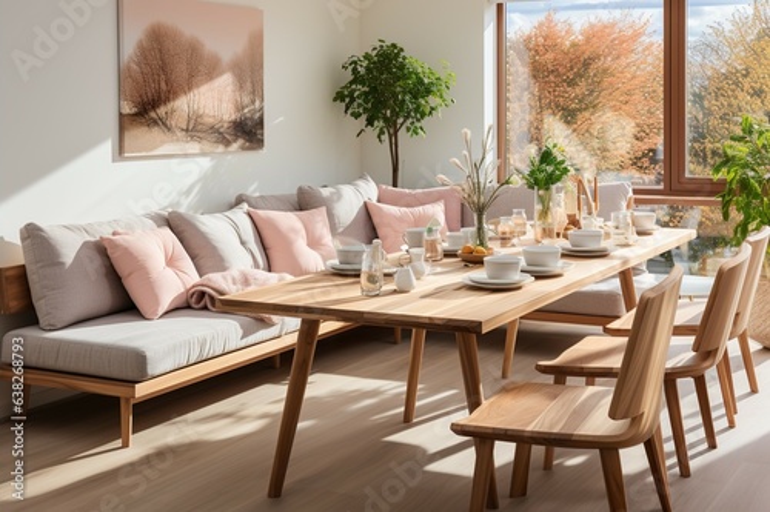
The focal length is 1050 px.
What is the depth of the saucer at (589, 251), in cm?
410.2
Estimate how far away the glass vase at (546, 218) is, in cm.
457.0
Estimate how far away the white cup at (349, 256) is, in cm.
369.5
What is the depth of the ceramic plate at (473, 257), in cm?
390.4
